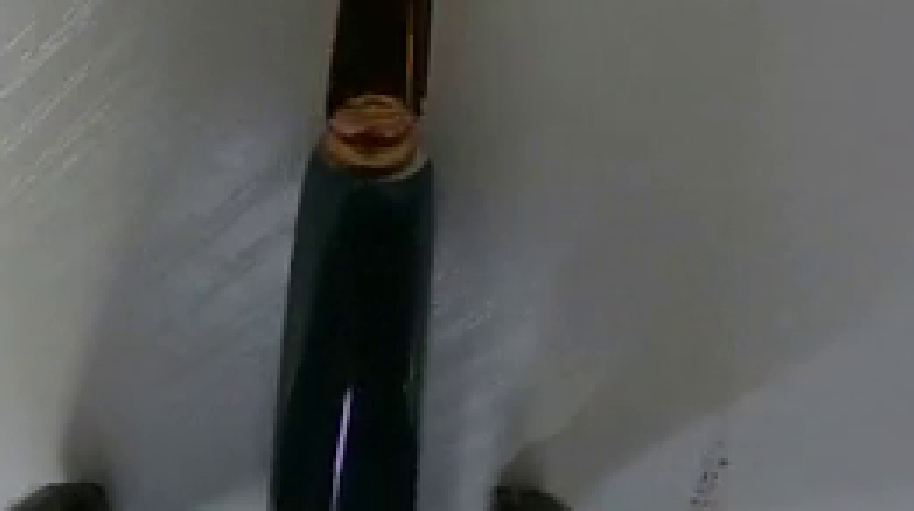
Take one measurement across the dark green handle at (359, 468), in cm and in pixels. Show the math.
Real size ≈ 1.3 cm
Endpoints: (275, 463), (415, 472)
Size in pixels = √((415 - 275)² + (472 - 463)²) = 140 px
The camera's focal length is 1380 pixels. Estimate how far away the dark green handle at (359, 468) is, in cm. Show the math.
Depth = focal length · real size / size in pixels = 1380 · 1.3 / 140 = 12.8 cm
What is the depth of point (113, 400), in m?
0.140
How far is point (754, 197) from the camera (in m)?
0.119
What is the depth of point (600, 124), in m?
0.115
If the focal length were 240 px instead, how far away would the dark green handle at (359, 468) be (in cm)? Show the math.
Depth = focal length · real size / size in pixels = 240 · 1.3 / 140 = 2.2 cm
